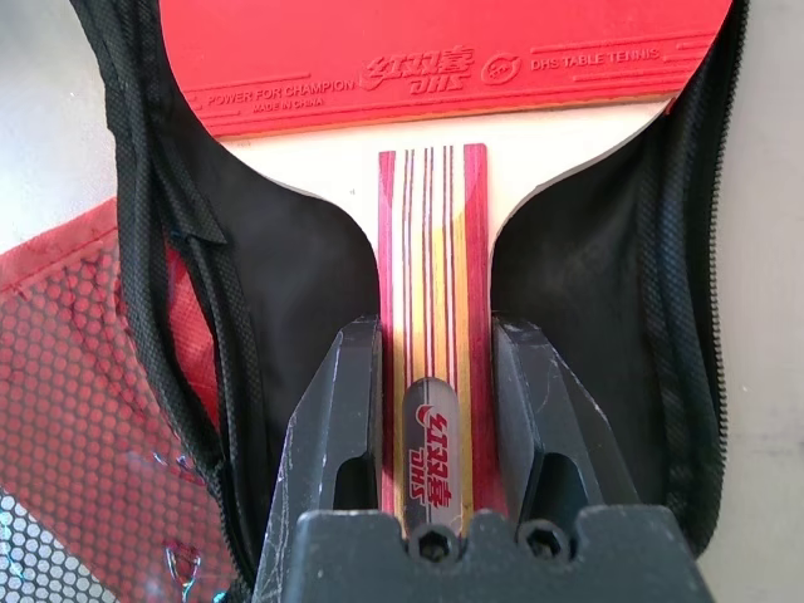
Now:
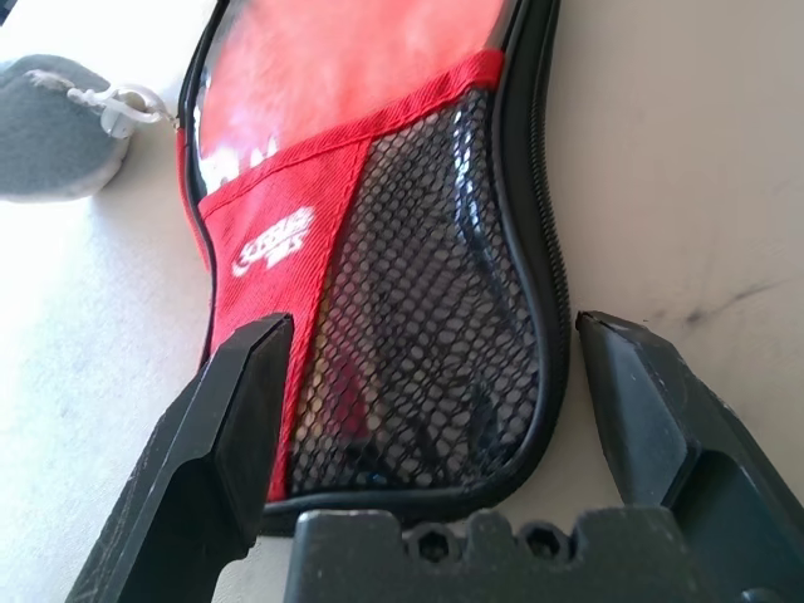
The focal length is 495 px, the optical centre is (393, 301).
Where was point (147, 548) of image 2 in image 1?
on the gripper
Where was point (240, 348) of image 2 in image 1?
on the gripper
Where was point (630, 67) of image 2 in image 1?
[797, 121]
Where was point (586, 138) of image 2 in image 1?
[726, 213]
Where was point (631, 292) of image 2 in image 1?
[761, 438]
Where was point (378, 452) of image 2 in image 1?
out of view
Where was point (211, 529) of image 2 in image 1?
on the gripper
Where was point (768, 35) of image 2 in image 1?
out of view
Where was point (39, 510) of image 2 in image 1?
out of view
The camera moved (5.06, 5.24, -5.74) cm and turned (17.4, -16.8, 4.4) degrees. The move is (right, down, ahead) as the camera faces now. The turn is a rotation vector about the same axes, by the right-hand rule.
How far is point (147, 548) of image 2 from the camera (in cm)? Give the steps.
In image 1: it moves with the camera, so can't triangulate
Estimated depth ≈ 6.4 cm
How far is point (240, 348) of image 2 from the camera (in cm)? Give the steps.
In image 1: it moves with the camera, so can't triangulate
Estimated depth ≈ 9.9 cm
